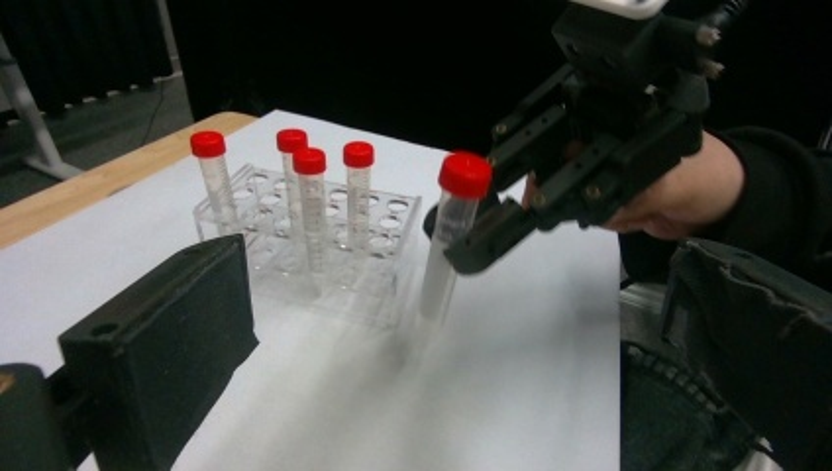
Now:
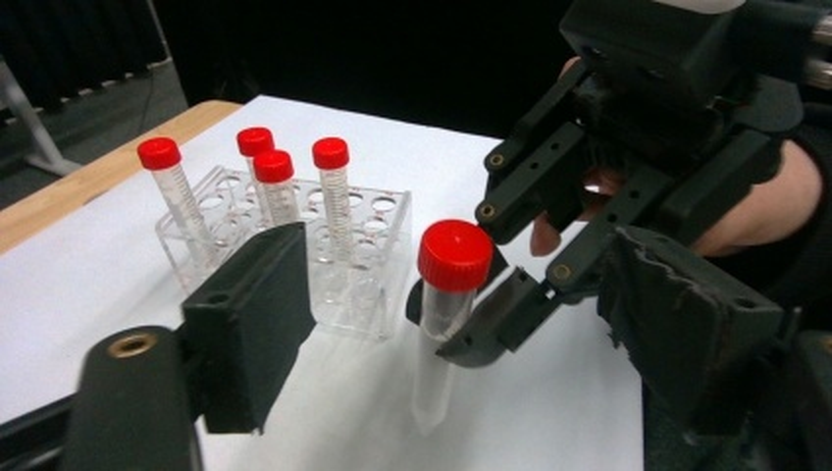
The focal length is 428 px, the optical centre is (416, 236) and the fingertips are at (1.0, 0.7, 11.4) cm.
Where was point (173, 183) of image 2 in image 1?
[217, 171]
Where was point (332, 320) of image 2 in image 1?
[345, 307]
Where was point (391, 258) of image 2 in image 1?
[402, 254]
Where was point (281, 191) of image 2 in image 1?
[312, 185]
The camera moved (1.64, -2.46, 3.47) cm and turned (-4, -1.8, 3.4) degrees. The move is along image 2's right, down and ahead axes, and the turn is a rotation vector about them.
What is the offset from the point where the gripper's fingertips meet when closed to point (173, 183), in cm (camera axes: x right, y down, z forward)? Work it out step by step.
Match in image 1: (217, 171)
Lens distortion: small
Without the rotation = (217, 171) rotated by (4, 1.8, -3.4) degrees = (226, 153)
Shift in x = 226 − 173 = 53 px
Pixels from centre = 226 − 416 = -190 px
Depth = (focal length × move right − pixels from centre × move ahead) ÷ shift = (428 × 1.64 − (-190) × 3.47) ÷ 53 = (701.92 − (-659.3)) ÷ 53 = 1361.22 ÷ 53 = 25.7 cm
Right of the camera = (x − centre x) × depth ÷ focal length = (173 − 416) × 25.7 ÷ 428 = -14.6 cm
Down from the camera = (y − centre y) × depth ÷ focal length = (183 − 236) × 25.7 ÷ 428 = -3.2 cm
Offset = (right, down, depth) − fingertips = (-14.6, -3.2, 25.7) − (1.0, 0.7, 11.4) = (-15.6, -3.9, 14.3) cm
Is that point where the fingertips would close? no
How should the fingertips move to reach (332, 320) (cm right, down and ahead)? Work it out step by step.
Match in image 1: (345, 307)
Lens distortion: small
Without the rotation = (345, 307) rotated by (4, 1.8, -3.4) degrees = (363, 280)
Shift in y = 280 − 320 = -40 px
Pixels from centre = 280 − 236 = 44 px
Depth = (focal length × move down − pixels from centre × move ahead) ÷ shift = (428 × (-2.46) − 44 × 3.47) ÷ (-40) = (-1052.88 − 152.68) ÷ (-40) = -1205.56 ÷ (-40) = 30.1 cm
Right of the camera = (x − centre x) × depth ÷ focal length = (332 − 416) × 30.1 ÷ 428 = -5.9 cm
Down from the camera = (y − centre y) × depth ÷ focal length = (320 − 236) × 30.1 ÷ 428 = 5.9 cm
Offset = (right, down, depth) − fingertips = (-5.9, 5.9, 30.1) − (1.0, 0.7, 11.4) = (-6.9, 5.2, 18.7) cm
Is that point where the fingertips would close? no
